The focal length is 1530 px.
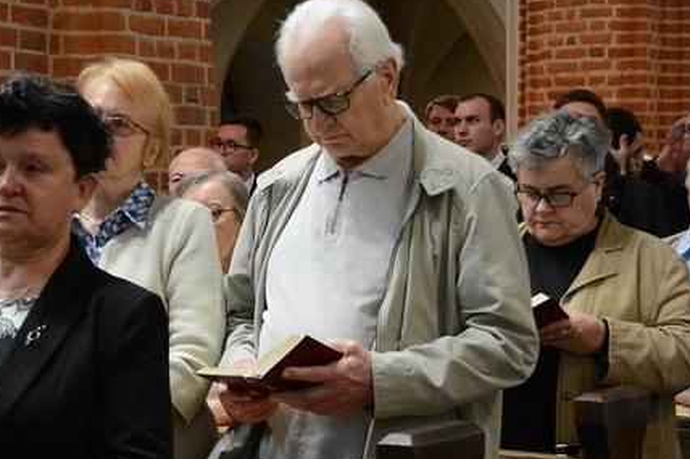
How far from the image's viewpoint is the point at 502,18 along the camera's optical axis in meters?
13.3

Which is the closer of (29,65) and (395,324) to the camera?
(395,324)

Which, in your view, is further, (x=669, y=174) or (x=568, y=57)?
(x=568, y=57)

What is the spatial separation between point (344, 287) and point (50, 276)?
76 centimetres

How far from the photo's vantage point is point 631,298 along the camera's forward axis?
399cm

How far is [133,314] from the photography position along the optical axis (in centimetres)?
258

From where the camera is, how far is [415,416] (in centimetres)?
308

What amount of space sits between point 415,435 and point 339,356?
308 mm

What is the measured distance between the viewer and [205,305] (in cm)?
354

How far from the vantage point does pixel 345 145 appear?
317 centimetres

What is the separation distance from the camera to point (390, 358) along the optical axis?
117 inches

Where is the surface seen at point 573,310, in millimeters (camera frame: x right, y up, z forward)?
(584, -207, 3969)

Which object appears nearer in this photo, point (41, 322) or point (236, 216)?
point (41, 322)

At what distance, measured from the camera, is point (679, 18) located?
38.9ft

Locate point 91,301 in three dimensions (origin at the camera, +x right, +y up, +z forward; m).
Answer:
(-0.44, -0.12, 2.60)

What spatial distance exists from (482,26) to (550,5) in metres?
1.62

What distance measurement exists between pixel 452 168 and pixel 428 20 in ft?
57.4

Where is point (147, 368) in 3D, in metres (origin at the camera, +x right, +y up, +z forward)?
(-0.33, -0.23, 2.57)

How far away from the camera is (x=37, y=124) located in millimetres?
2611

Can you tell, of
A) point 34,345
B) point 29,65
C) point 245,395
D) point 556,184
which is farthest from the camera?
point 29,65

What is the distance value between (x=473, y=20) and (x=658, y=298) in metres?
9.85

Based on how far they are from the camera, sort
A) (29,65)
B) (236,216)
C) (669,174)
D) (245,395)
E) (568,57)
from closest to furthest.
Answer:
(245,395) → (236,216) → (29,65) → (669,174) → (568,57)

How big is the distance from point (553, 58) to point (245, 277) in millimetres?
8661
